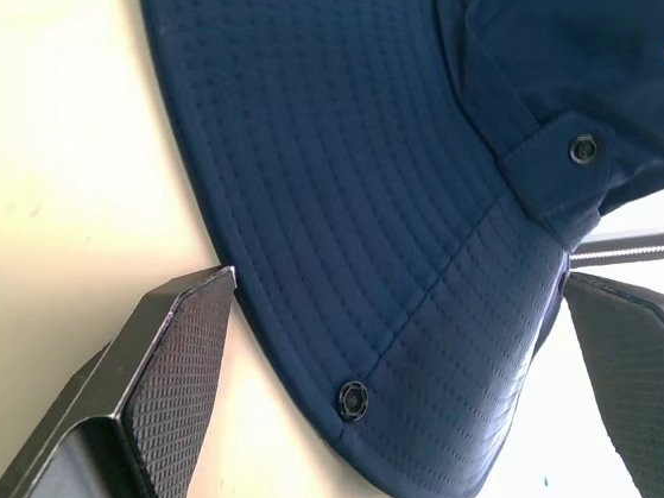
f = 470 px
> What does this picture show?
A navy blue fabric hat with a stitched brim and dark snaps lies on a pale surface between two dark gripper fingers.
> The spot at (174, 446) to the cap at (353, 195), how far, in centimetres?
From the spot at (174, 446) to the cap at (353, 195) it is 8.6 cm.
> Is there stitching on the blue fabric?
Yes, rows of it.
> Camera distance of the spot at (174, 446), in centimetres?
The range from the camera to the spot at (174, 446) is 6.7 cm.
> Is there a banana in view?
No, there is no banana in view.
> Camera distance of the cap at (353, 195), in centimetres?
The photo places the cap at (353, 195) at a depth of 13.5 cm.
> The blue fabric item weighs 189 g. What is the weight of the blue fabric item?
The blue fabric item weighs 189 g.
